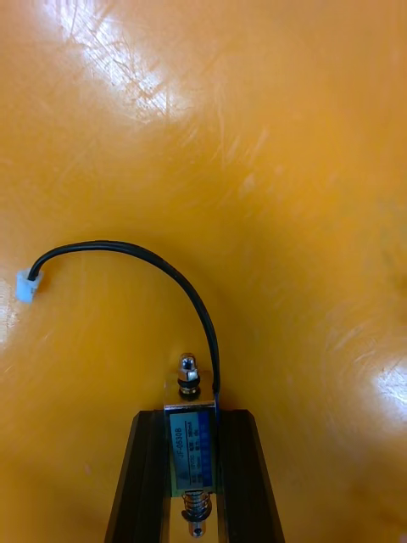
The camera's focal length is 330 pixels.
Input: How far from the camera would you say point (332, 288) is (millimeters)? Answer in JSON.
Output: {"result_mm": 96}
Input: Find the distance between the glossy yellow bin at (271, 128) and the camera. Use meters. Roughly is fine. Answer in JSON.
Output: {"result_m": 0.08}
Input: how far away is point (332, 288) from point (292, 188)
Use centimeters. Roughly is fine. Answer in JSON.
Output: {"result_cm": 3}
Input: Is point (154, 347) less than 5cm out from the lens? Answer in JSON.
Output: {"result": false}
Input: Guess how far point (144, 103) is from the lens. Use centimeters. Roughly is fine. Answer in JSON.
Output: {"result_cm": 8}
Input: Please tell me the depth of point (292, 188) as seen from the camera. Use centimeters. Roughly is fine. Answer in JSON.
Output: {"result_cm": 9}
